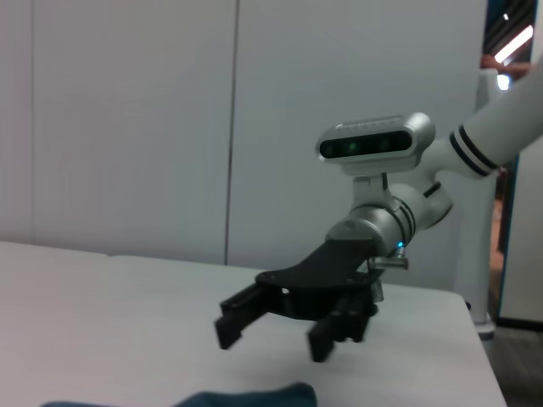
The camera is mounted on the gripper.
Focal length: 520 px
Give me the range from the camera to the spot at pixel [187, 134].
[a] 89 centimetres
[b] 189 centimetres
Answer:
a
What is the distance between the camera and the spot at pixel [321, 24]?
[a] 28 centimetres
[b] 47 centimetres
[c] 82 centimetres
Answer:
c
At what distance from the camera does the spot at pixel [340, 290] appear?
[a] 21 centimetres
[b] 63 centimetres
[c] 36 centimetres
[d] 12 centimetres
Answer:
c
Looking at this photo, what's the depth of the spot at pixel [237, 385]?
[a] 122 centimetres
[b] 198 centimetres
[c] 46 centimetres
[d] 75 centimetres
Answer:
c
Is the spot at pixel [516, 347] located more distant from the camera compared to the spot at pixel [24, 155]?
[a] No
[b] Yes
Answer:
b
What's the camera depth reading for the spot at pixel [227, 103]?
[a] 87 centimetres
[b] 54 centimetres
Answer:
a
